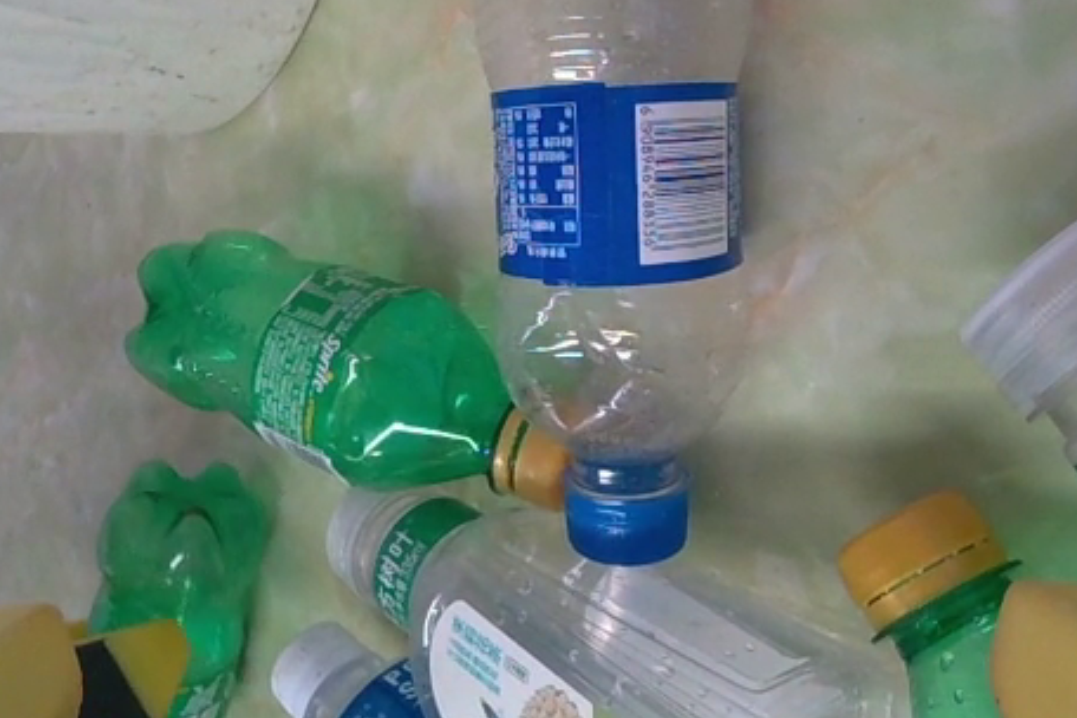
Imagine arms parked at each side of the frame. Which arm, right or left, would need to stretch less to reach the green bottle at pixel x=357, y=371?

left

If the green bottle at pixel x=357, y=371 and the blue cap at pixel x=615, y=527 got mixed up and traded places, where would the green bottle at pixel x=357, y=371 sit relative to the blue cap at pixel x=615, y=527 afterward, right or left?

right

